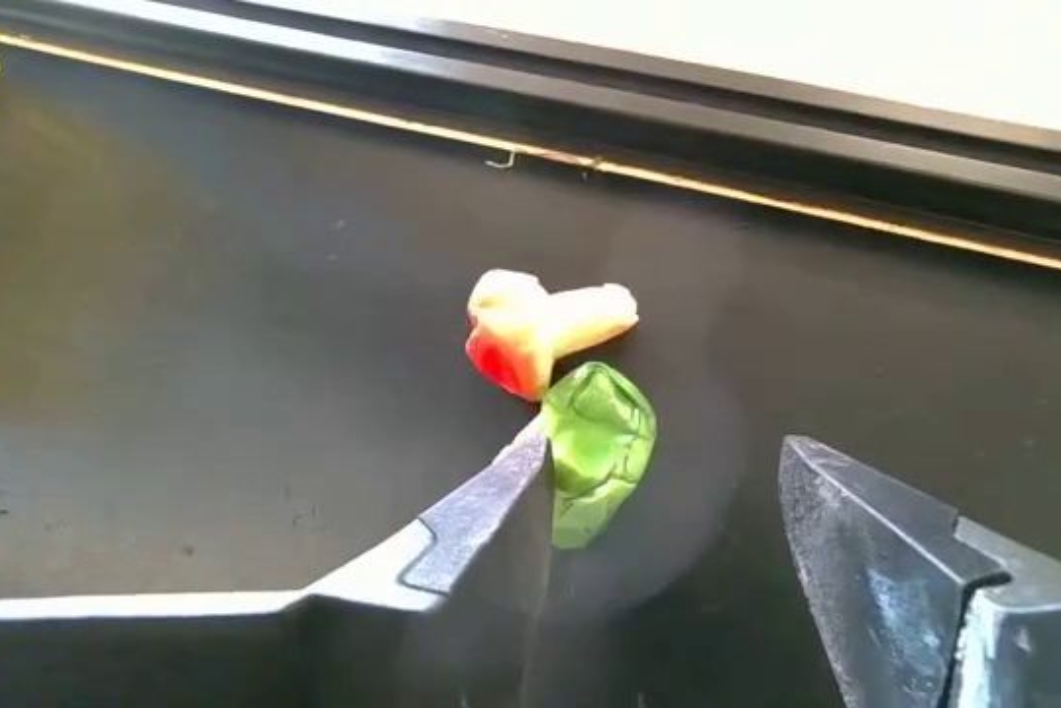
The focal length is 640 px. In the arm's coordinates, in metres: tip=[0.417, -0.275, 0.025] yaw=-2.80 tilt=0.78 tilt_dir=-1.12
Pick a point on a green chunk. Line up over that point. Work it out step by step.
Green chunk: pixel (602, 437)
Spot straight below the gripper: (683, 497)
Offset right in the picture ≈ -0.015 m
Offset up in the picture ≈ 0.009 m
Picture right, in the arm's axes = (cos(yaw), sin(yaw)) = (cos(-2.80), sin(-2.80)) = (-0.942, -0.335)
Picture up, in the arm's axes = (-sin(yaw), cos(yaw)) = (0.335, -0.942)
Move = offset right × picture right + offset up × picture up = -0.015 × (-0.942, -0.335) + 0.009 × (0.335, -0.942) = (0.017, -0.003) m
Goal = tip + move = (0.417, -0.275) + (0.017, -0.003) = (0.434, -0.278) m
Length of the move = √(0.017² + (-0.003)²) = 0.017 m
Lined up to begin with (within 0.02 m)? 0.017 < 0.02, so yes
